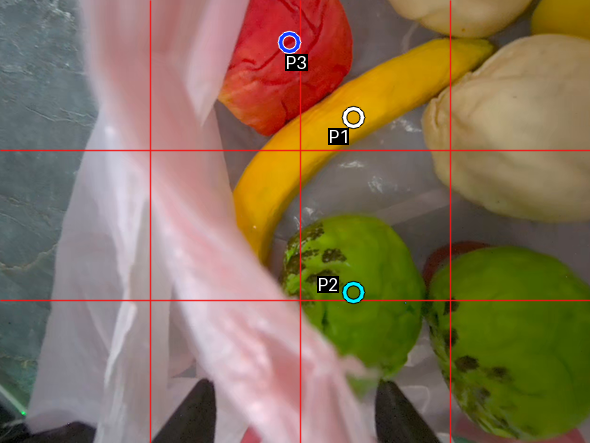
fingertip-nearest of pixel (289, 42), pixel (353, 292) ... pixel (353, 292)
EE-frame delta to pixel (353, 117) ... right by 29 millimeters, up by 56 millimeters, forward by 98 millimeters
